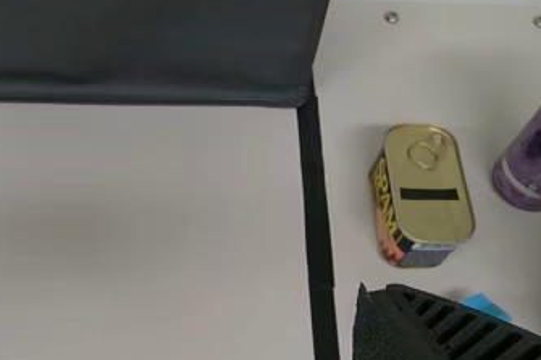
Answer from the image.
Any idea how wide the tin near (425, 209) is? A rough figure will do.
63 millimeters
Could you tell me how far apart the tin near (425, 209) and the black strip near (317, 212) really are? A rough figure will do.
84 millimeters
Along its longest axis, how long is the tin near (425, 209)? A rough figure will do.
109 millimeters
